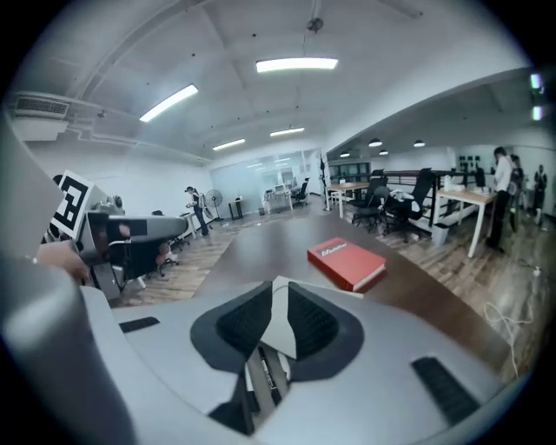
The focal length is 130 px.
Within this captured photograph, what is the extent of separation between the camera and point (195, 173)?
4642 mm

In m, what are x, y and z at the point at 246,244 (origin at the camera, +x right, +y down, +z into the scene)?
(-0.201, 0.138, 0.750)

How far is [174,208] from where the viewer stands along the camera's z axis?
3471mm

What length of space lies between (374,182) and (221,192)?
18.553ft

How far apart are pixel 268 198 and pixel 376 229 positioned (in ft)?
12.351

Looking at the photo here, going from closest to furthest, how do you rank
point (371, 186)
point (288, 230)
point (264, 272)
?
1. point (264, 272)
2. point (288, 230)
3. point (371, 186)

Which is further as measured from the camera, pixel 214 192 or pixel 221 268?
pixel 214 192

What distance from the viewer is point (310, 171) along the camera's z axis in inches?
223.56

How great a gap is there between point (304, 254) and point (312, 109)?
17.071 ft

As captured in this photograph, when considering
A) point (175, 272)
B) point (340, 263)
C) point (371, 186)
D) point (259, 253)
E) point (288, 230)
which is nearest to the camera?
point (340, 263)

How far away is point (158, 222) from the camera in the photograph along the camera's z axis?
12.1 centimetres

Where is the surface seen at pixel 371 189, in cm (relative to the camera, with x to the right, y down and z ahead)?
(186.5, -66.1, 235.3)

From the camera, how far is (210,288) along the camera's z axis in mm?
416

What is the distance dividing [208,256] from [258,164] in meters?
4.371

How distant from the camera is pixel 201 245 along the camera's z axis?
3.042 metres

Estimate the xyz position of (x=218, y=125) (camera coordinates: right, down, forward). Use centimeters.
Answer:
(-216.3, -333.2, 373.8)

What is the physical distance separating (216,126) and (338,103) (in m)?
4.014

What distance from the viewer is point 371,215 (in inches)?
73.87

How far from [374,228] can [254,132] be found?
18.019 ft

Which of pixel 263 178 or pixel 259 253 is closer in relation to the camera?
pixel 259 253

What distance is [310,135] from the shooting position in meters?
4.864

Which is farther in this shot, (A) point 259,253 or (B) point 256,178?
(B) point 256,178

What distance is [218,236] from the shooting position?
3514mm
